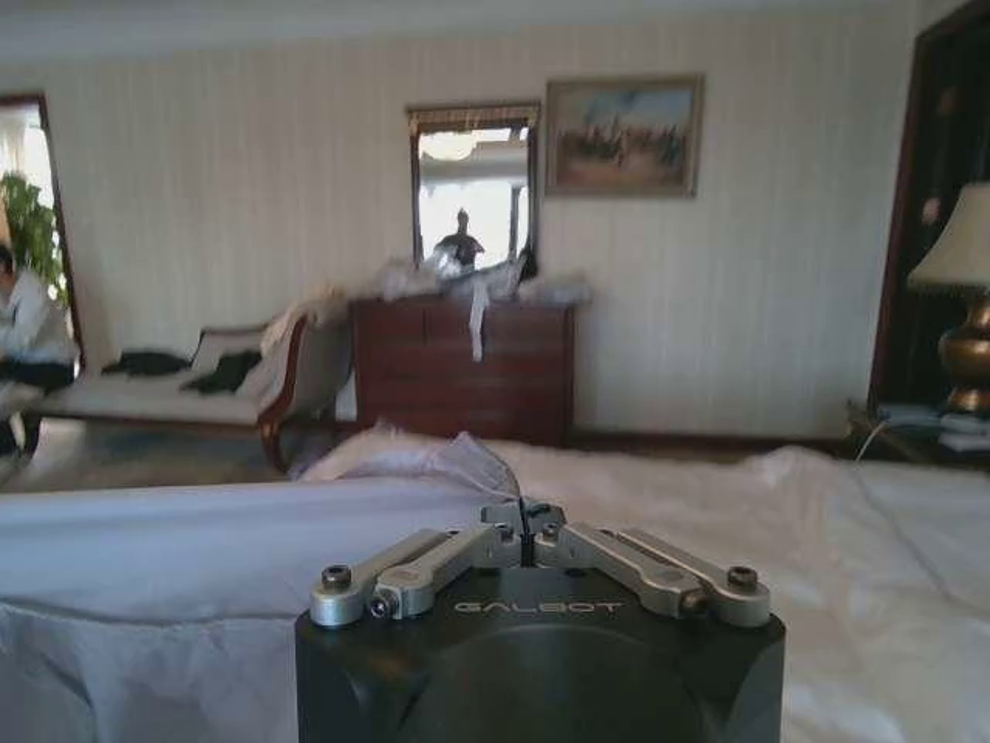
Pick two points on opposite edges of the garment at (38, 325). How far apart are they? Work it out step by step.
Real size ≈ 44.5 cm
Edges: (38, 277), (38, 361)
Size in pixels = 361 - 277 = 84 px
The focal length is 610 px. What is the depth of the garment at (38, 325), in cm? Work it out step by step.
Depth = focal length × real size / size in pixels = 610 × 44.5 / 84 = 323.2 cm
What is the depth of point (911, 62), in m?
2.920
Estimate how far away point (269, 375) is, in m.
3.116
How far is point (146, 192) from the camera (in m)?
3.769
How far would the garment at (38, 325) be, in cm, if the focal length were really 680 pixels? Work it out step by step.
Depth = focal length × real size / size in pixels = 680 × 44.5 / 84 = 360.2 cm
